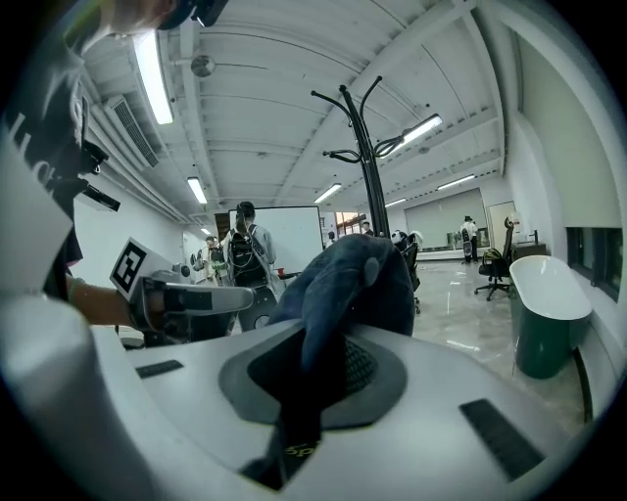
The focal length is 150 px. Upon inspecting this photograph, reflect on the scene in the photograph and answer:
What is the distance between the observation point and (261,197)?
4.07 m

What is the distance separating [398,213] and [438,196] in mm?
1561

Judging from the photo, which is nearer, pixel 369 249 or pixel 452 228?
pixel 369 249

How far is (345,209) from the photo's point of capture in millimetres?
4568

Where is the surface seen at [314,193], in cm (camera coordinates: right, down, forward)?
(1.6, -160.2, 428.5)

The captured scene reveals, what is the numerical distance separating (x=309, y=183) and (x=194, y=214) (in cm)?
354.5

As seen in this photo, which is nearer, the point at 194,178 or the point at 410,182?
the point at 194,178

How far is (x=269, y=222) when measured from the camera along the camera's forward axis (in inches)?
74.30

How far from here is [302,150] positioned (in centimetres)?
246.2

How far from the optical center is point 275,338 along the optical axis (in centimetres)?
7.7

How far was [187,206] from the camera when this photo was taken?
11.362 ft

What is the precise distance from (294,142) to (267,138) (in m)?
0.46

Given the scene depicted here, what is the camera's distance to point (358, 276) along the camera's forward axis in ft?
0.31

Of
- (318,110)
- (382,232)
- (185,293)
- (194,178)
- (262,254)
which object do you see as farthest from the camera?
(194,178)

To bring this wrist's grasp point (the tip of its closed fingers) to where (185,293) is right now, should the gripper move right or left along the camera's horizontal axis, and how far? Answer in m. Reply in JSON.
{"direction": "left", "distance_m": 0.135}

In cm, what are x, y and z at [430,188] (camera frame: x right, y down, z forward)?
(387.5, -194.7, 400.4)

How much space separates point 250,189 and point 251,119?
7.362 ft

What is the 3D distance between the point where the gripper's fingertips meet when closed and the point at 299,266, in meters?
1.84

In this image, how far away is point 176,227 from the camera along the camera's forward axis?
3878 millimetres

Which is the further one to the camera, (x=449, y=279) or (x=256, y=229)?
(x=449, y=279)

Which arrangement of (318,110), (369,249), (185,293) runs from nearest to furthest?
(369,249), (185,293), (318,110)

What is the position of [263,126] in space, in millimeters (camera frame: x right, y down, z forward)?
(-752, -1758, 1750)

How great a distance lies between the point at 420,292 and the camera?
2529 millimetres

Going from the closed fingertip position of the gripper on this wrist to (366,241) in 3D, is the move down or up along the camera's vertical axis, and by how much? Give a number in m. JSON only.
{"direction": "up", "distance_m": 0.057}

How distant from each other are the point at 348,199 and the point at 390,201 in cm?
167.8

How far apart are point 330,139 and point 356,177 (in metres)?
1.78

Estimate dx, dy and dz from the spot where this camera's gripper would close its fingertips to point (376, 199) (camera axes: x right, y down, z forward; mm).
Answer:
(214, -211, 352)
